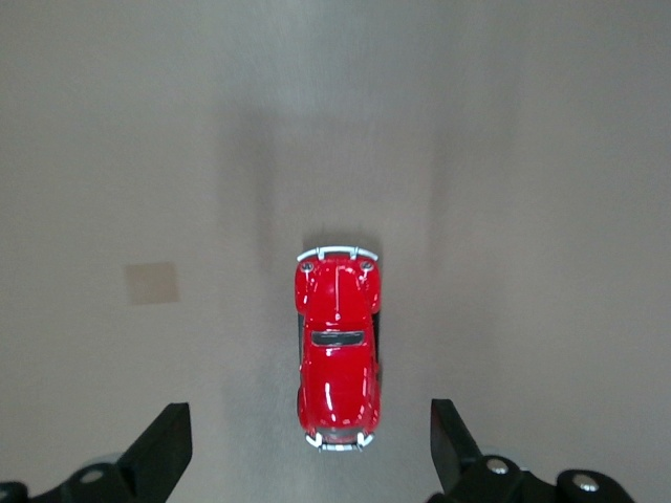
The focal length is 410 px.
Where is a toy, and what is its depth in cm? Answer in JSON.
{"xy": [337, 283], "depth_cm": 19.9}
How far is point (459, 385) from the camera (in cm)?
23.5
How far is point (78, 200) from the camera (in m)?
0.219
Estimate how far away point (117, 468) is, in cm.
11.5
